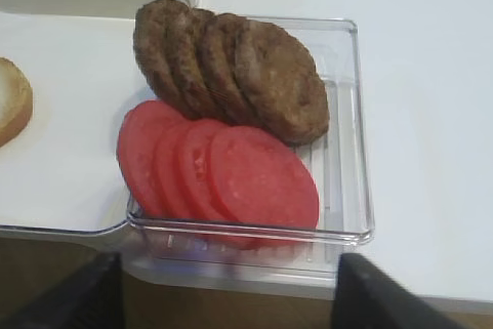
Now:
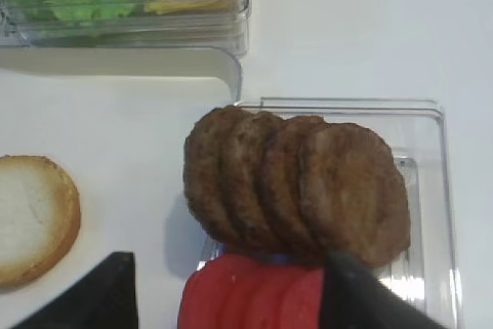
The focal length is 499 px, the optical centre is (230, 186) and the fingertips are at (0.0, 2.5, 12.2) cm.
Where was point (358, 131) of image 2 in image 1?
[286, 35]
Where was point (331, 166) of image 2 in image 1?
[262, 47]
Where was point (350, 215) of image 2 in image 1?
[276, 85]
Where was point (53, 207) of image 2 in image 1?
[7, 93]
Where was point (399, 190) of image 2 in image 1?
[320, 89]
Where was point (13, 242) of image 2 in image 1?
out of view
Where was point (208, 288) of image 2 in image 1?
[146, 121]
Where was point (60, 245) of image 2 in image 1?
[11, 122]
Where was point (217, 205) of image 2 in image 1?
[162, 59]
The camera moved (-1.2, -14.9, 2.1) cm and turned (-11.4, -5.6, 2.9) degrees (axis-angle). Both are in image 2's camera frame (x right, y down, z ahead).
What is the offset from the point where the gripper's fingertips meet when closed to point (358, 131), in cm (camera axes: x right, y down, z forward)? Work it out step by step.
Match in image 1: (286, 35)
Lens distortion: small
Without the rotation = (286, 35) rotated by (11.4, 5.6, -2.9) degrees = (332, -90)
Shift in y = -90 − 131 = -221 px
Pixels from centre = -90 − 186 = -276 px
Depth = (focal length × move down − pixels from centre × move ahead) / shift = (499 × (-14.9) − (-276) × 2.1) / (-221) = (-7435.1 − (-579.6)) / (-221) = -6855.5 / (-221) = 31.0 cm
Right of the camera = (x − centre x) × depth / focal length = (358 − 230) × 31.0 / 499 = 8.0 cm
Down from the camera = (y − centre y) × depth / focal length = (131 − 186) × 31.0 / 499 = -3.4 cm
From the fingertips = (right, down, depth) − fingertips = (8.0, -3.4, 31.0) − (0.0, 2.5, 12.2) = (8.0, -5.9, 18.8) cm
Between the fingers? no
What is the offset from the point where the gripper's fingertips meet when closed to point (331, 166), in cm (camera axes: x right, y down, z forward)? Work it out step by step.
Match in image 1: (262, 47)
Lens distortion: small
Without the rotation = (262, 47) rotated by (11.4, 5.6, -2.9) degrees = (306, -73)
Shift in y = -73 − 166 = -239 px
Pixels from centre = -73 − 186 = -259 px
Depth = (focal length × move down − pixels from centre × move ahead) / shift = (499 × (-14.9) − (-259) × 2.1) / (-239) = (-7435.1 − (-543.9)) / (-239) = -6891.2 / (-239) = 28.8 cm
Right of the camera = (x − centre x) × depth / focal length = (331 − 230) × 28.8 / 499 = 5.8 cm
Down from the camera = (y − centre y) × depth / focal length = (166 − 186) × 28.8 / 499 = -1.2 cm
From the fingertips = (right, down, depth) − fingertips = (5.8, -1.2, 28.8) − (0.0, 2.5, 12.2) = (5.8, -3.7, 16.6) cm
Between the fingers? no
